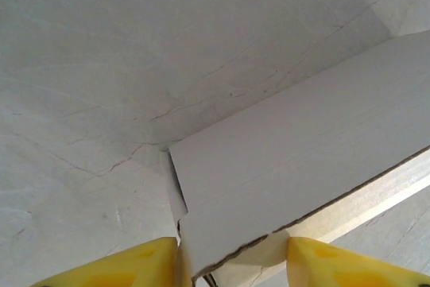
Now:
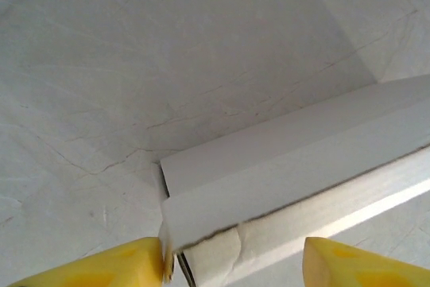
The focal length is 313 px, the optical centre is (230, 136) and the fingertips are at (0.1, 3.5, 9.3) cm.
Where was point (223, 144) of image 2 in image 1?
[232, 128]
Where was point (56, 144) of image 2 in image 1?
[56, 149]
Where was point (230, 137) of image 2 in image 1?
[238, 119]
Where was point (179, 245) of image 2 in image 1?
[201, 268]
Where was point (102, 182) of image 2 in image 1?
[111, 182]
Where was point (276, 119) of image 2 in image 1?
[286, 94]
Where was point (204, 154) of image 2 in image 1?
[213, 142]
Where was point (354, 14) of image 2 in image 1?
out of view
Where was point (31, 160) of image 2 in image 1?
[34, 169]
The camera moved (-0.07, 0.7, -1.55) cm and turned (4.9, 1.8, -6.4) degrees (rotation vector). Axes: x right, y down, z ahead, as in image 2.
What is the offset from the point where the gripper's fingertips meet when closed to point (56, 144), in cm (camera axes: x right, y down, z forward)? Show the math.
Match in image 1: (56, 149)
Lens distortion: small
Without the rotation = (56, 149) rotated by (-4.9, -1.8, 6.4) degrees = (40, 156)
Shift in x = 40 - 56 = -16 px
Pixels from centre = 40 - 230 = -190 px
Depth = (focal length * move right - pixels from centre * move ahead) / shift = (313 * (-0.07) - (-190) * (-1.55)) / (-16) = (-21.91 - 294.5) / (-16) = -316.41 / (-16) = 19.8 cm
Right of the camera ~ -11.2 cm
Down from the camera ~ 0.5 cm
Offset = (right, down, depth) - fingertips = (-11.2, 0.5, 19.8) - (0.1, 3.5, 9.3) = (-11.3, -3.0, 10.5) cm
Between the fingers? no
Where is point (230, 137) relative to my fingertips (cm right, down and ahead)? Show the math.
Match in image 1: (238, 119)
Lens distortion: small
Without the rotation = (238, 119) rotated by (-4.9, -1.8, 6.4) degrees = (229, 146)
Shift in y = 146 - 137 = 9 px, too small to triangulate
Depth ~ 22.8 cm
Right of the camera = (x - centre x) * depth / focal length = (230 - 230) * 22.8 / 313 = 0.0 cm
Down from the camera = (y - centre y) * depth / focal length = (137 - 136) * 22.8 / 313 = 0.1 cm
Offset = (right, down, depth) - fingertips = (0.0, 0.1, 22.8) - (0.1, 3.5, 9.3) = (-0.1, -3.4, 13.5) cm
Between the fingers? no
